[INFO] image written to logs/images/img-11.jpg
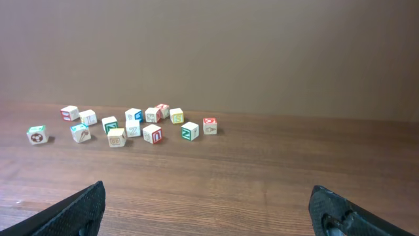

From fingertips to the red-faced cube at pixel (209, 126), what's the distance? 411 mm
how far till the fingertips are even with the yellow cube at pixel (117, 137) 318 mm
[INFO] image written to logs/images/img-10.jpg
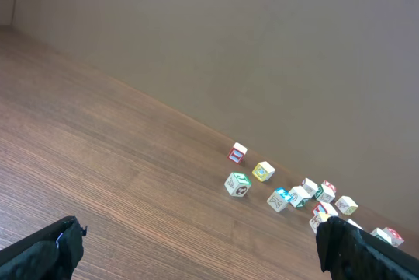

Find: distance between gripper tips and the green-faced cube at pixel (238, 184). 338 mm
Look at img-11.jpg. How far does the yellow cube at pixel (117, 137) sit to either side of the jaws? left 193 mm
